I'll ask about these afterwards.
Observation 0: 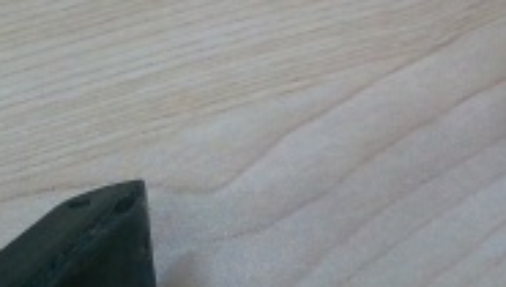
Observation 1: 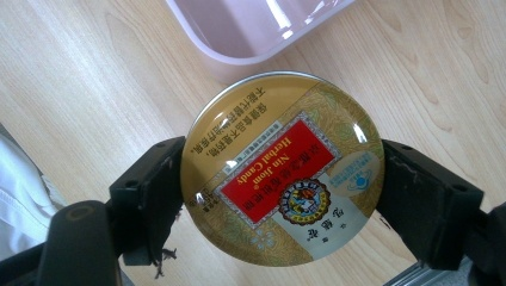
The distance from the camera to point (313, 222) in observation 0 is 13.8 cm.
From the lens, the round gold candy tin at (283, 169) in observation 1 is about 8.1 cm away.
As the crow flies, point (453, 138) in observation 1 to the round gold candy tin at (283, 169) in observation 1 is 27.6 cm.
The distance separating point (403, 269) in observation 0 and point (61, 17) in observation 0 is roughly 11.3 cm.
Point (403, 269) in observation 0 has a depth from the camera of 13.1 cm.
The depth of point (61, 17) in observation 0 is 17.3 cm.
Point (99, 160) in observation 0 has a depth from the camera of 15.2 cm.
